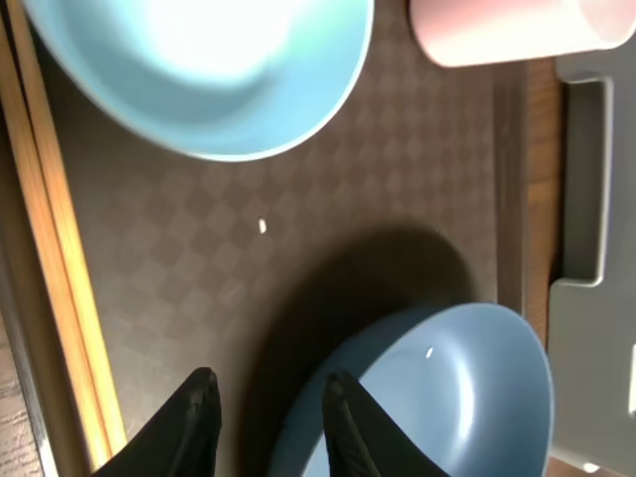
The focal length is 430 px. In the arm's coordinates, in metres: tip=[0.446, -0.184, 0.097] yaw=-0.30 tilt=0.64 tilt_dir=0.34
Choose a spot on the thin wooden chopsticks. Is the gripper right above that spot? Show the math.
Thin wooden chopsticks: pixel (47, 239)
Spot straight below the gripper: (149, 299)
Gap right in the image ≈ -0.037 m
Gap up in the image ≈ 0.026 m
Image right, in the arm's axes = (cos(yaw), sin(yaw)) = (cos(-0.30), sin(-0.30)) = (0.955, -0.296)
Image up, in the arm's axes = (-sin(yaw), cos(yaw)) = (0.296, 0.955)
Move = gap right * image right + gap up * image up = -0.037 * (0.955, -0.296) + 0.026 * (0.296, 0.955) = (-0.028, 0.036) m
Goal = tip + move = (0.446, -0.184) + (-0.028, 0.036) = (0.418, -0.148) m
Distance to move = sqrt((-0.028)^2 + 0.036^2) = 0.046 m
Lined up (within 0.02 m)? 0.046 >= 0.02, so no
